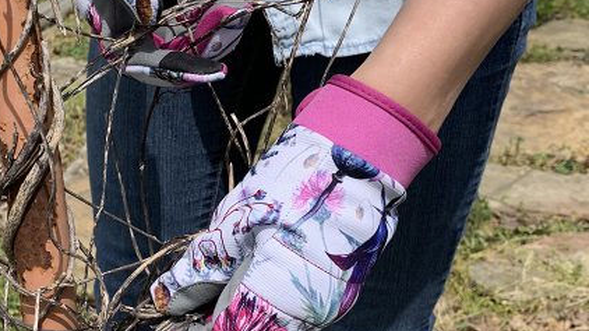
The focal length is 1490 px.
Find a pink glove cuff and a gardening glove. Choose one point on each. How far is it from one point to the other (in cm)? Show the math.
Pink glove cuff: at (370, 127), depth: about 85.8 cm
Gardening glove: at (293, 235), depth: about 84.9 cm
Gap in the image plane: about 7.6 cm
Depth gap = 85.8 - 84.9 = 0.9 cm
Straight-line distance = sqrt(gap in the image plane^2 + depth gap^2) = sqrt(7.6^2 + 0.9^2) = 7.7 cm
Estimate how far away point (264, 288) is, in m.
0.849
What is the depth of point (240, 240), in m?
0.866
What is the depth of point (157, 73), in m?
0.902
